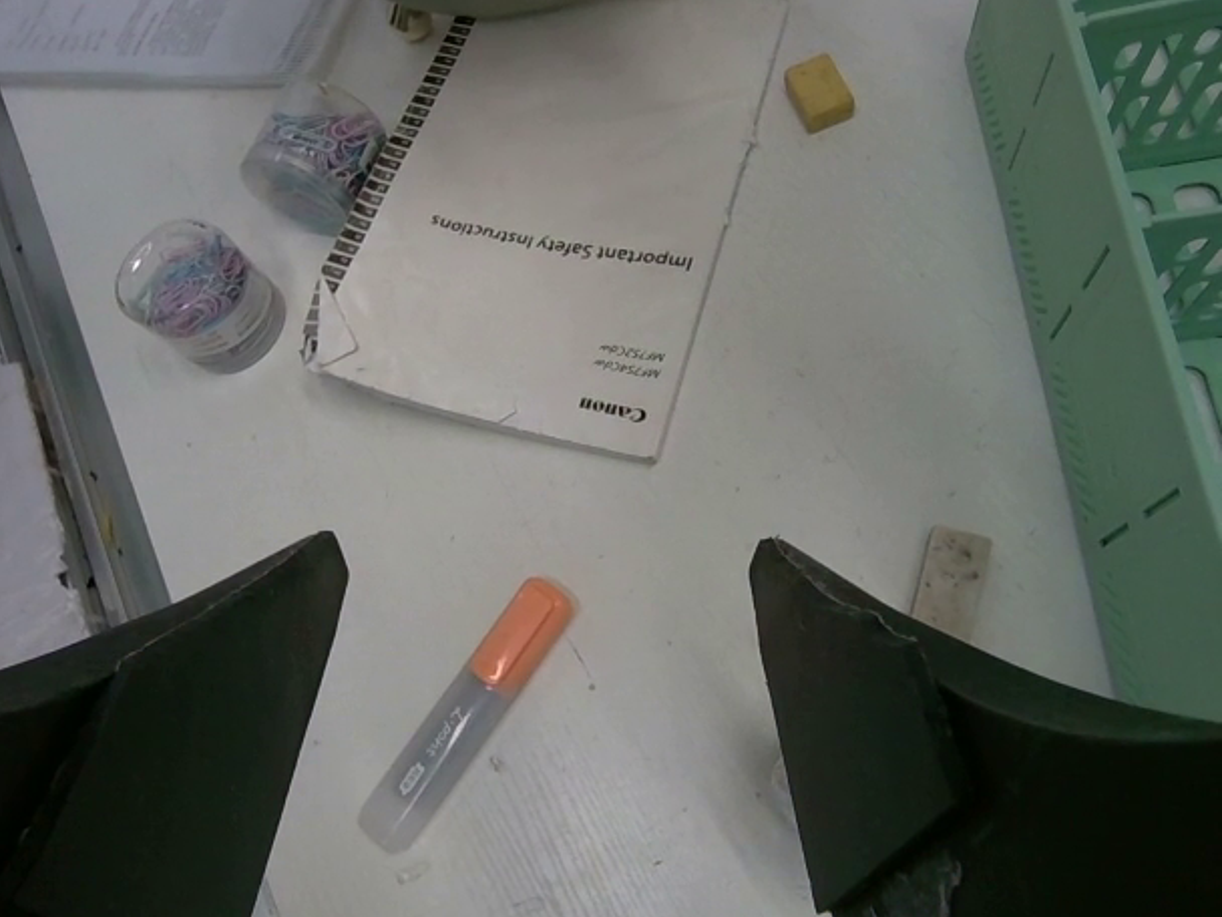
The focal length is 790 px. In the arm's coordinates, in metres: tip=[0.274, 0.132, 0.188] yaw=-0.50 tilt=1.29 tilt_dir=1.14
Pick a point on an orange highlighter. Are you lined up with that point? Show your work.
Orange highlighter: at (411, 791)
Where the gripper would land, going straight down: (661, 680)
Gap right in the image ≈ -0.102 m
Gap up in the image ≈ -0.041 m
Image right, in the arm's axes = (cos(yaw), sin(yaw)) = (cos(-0.50), sin(-0.50)) = (0.878, -0.479)
Image up, in the arm's axes = (-sin(yaw), cos(yaw)) = (0.479, 0.878)
Move = gap right × image right + gap up × image up = -0.102 × (0.878, -0.479) + (-0.041) × (0.479, 0.878) = (-0.109, 0.013) m
Goal = tip + move = (0.274, 0.132) + (-0.109, 0.013) = (0.165, 0.145) m
Length of the move = √((-0.109)² + 0.013²) = 0.110 m
Lined up (within 0.02 m)? 0.110 ≥ 0.02, so no
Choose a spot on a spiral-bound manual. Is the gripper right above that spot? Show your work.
Spiral-bound manual: at (519, 268)
Where the gripper would land, going straight down: (661, 680)
Gap right in the image ≈ -0.060 m
Gap up in the image ≈ 0.192 m
Image right, in the arm's axes = (cos(yaw), sin(yaw)) = (cos(-0.50), sin(-0.50)) = (0.878, -0.479)
Image up, in the arm's axes = (-sin(yaw), cos(yaw)) = (0.479, 0.878)
Move = gap right × image right + gap up × image up = -0.060 × (0.878, -0.479) + 0.192 × (0.479, 0.878) = (0.039, 0.197) m
Goal = tip + move = (0.274, 0.132) + (0.039, 0.197) = (0.313, 0.329) m
Length of the move = √(0.039² + 0.197²) = 0.201 m
Lined up (within 0.02 m)? 0.201 ≥ 0.02, so no
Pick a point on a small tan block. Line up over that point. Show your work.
Small tan block: at (823, 97)
Where the gripper would land, going straight down: (661, 680)
Gap right in the image ≈ 0.087 m
Gap up in the image ≈ 0.258 m
Image right, in the arm's axes = (cos(yaw), sin(yaw)) = (cos(-0.50), sin(-0.50)) = (0.878, -0.479)
Image up, in the arm's axes = (-sin(yaw), cos(yaw)) = (0.479, 0.878)
Move = gap right × image right + gap up × image up = 0.087 × (0.878, -0.479) + 0.258 × (0.479, 0.878) = (0.200, 0.185) m
Goal = tip + move = (0.274, 0.132) + (0.200, 0.185) = (0.474, 0.317) m
Length of the move = √(0.200² + 0.185²) = 0.272 m
Lined up to begin with (within 0.02 m)? 0.272 ≥ 0.02, so no
